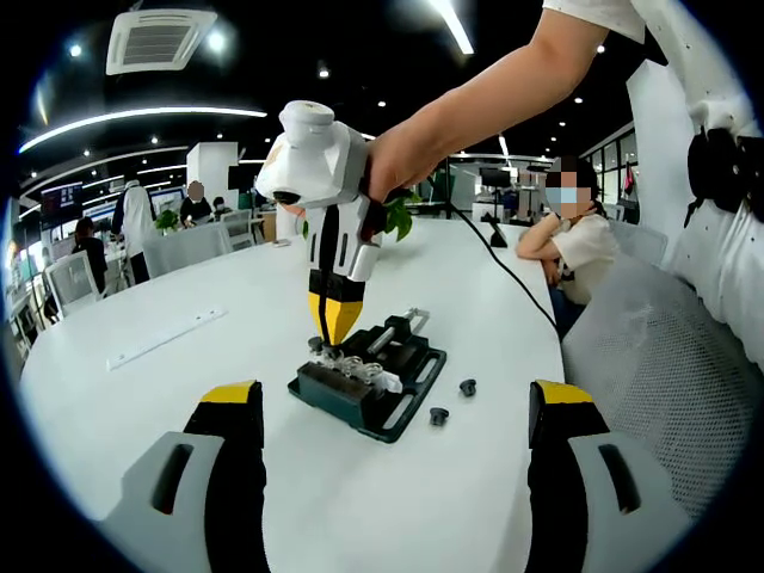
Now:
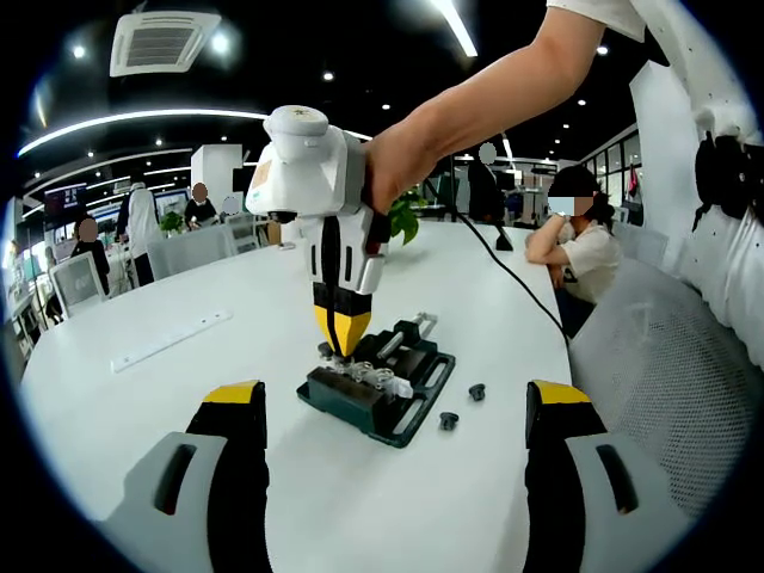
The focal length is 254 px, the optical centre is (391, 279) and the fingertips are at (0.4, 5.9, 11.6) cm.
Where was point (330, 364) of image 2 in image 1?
[320, 359]
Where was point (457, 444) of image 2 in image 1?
[448, 440]
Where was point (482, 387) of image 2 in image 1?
[473, 382]
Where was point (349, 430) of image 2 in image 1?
[339, 425]
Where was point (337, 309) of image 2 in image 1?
[329, 295]
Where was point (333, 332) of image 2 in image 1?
[324, 319]
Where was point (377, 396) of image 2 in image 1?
[366, 391]
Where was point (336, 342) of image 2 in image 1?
[325, 329]
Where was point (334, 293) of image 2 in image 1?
[328, 279]
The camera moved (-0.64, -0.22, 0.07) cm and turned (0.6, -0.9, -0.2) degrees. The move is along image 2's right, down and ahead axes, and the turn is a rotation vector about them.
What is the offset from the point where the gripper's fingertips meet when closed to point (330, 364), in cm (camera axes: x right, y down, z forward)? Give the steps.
Same point in image 1: (320, 359)
Lens distortion: small
Without the rotation = (320, 359) rotated by (-0.6, 0.9, 0.2) degrees = (324, 361)
Disparity in x = 324 - 330 = -6 px, too small to triangulate
Depth ~ 24.0 cm
Right of the camera ~ -6.1 cm
Down from the camera ~ 8.5 cm
From the fingertips = (right, down, depth) - fingertips = (-6.1, 8.5, 24.0) - (0.4, 5.9, 11.6) = (-6.5, 2.6, 12.4) cm
Is that point where the fingertips would close? no
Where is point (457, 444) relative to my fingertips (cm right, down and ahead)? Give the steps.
Same point in image 1: (448, 440)
Lens distortion: too large to triangulate
Depth ~ 18.9 cm
Right of the camera ~ 6.0 cm
Down from the camera ~ 14.9 cm
From the fingertips = (right, down, depth) - fingertips = (6.0, 14.9, 18.9) - (0.4, 5.9, 11.6) = (5.6, 9.0, 7.3) cm
Is that point where the fingertips would close? no
